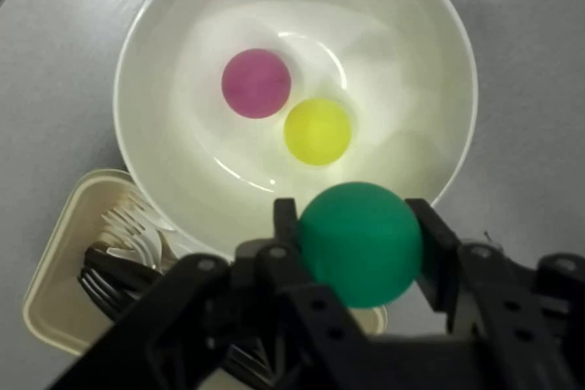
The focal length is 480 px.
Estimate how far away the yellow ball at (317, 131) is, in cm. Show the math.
Physical span ≈ 3.9 cm
Opposite edges: (317, 98), (317, 165)
Span in pixels = 165 - 98 = 67 px
Distance from the camera = focal length · physical span / span in pixels = 480 · 3.9 / 67 = 27.9 cm
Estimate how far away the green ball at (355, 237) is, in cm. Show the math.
Physical span ≈ 3.9 cm
Opposite edges: (312, 201), (410, 282)
Span in pixels = √((410 - 312)² + (282 - 201)²) = 127 px
Distance from the camera = focal length · physical span / span in pixels = 480 · 3.9 / 127 = 14.7 cm
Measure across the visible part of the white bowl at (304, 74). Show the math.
Physical span ≈ 17.0 cm
Opposite edges: (116, 125), (466, 32)
Span in pixels = √((466 - 116)² + (125 - 32)²) = 362 px
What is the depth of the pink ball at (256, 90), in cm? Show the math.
Physical span ≈ 3.8 cm
Opposite edges: (256, 49), (256, 118)
Span in pixels = 118 - 49 = 69 px
Distance from the camera = focal length · physical span / span in pixels = 480 · 3.8 / 69 = 26.4 cm
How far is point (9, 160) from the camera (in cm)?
33.7
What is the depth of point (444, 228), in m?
0.142
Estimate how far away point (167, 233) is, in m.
0.342
